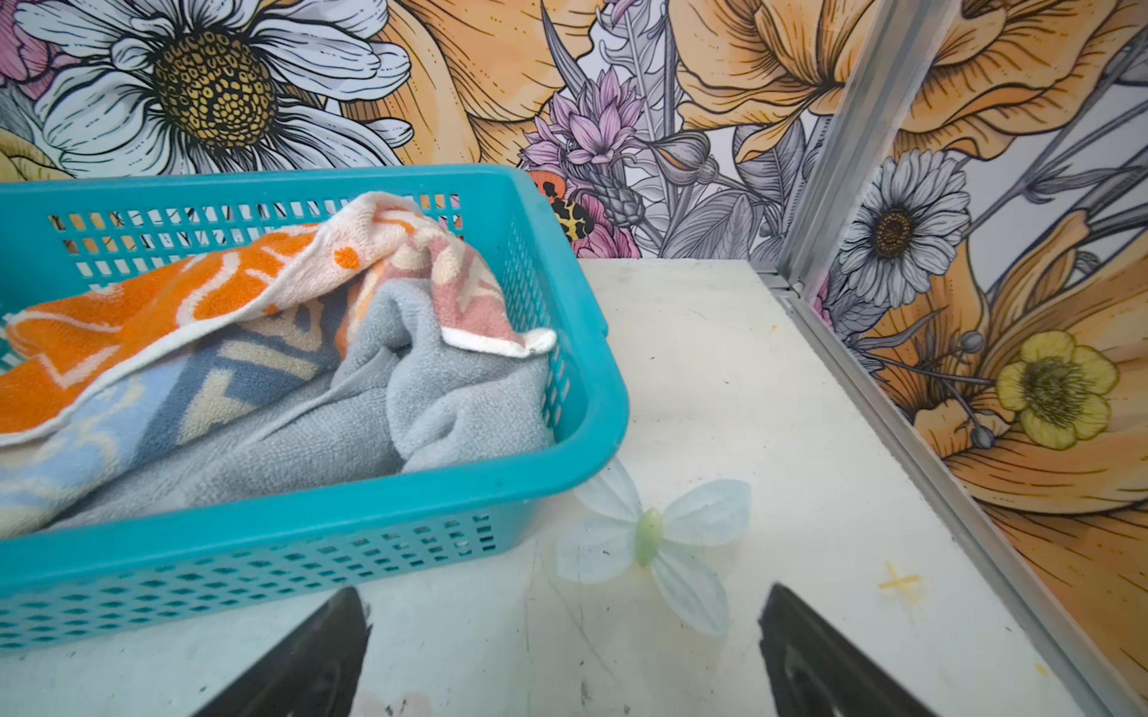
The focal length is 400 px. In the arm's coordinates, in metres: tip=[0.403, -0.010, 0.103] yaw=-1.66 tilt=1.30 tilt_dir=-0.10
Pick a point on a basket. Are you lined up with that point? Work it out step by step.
Basket: pixel (311, 515)
Spot straight below the gripper: (554, 707)
Offset right in the image ≈ -0.063 m
Offset up in the image ≈ 0.018 m
Image right, in the arm's axes = (cos(yaw), sin(yaw)) = (cos(-1.66), sin(-1.66)) = (-0.089, -0.996)
Image up, in the arm's axes = (-sin(yaw), cos(yaw)) = (0.996, -0.089)
Move = offset right × image right + offset up × image up = -0.063 × (-0.089, -0.996) + 0.018 × (0.996, -0.089) = (0.024, 0.061) m
Target = tip + move = (0.403, -0.010) + (0.024, 0.061) = (0.427, 0.051) m
Length of the move = √(0.024² + 0.061²) = 0.066 m
Lined up (within 0.02 m)? 0.066 ≥ 0.02, so no
